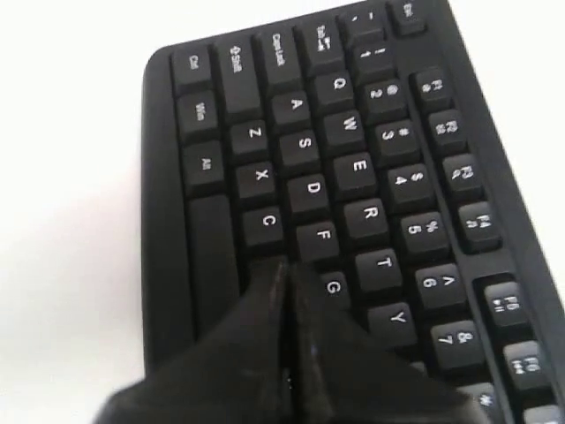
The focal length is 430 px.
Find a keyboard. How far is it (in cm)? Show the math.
Pixel: (352, 168)
Endpoints: (142, 212), (526, 212)
Apparent size = 526 - 142 = 384 px
Actual size ~ 14.4 cm
Distance from the camera = focal length * actual size / apparent size = 430 * 14.4 / 384 = 16.1 cm
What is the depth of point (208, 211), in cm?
16.6
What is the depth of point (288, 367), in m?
0.11
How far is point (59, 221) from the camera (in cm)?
18.8
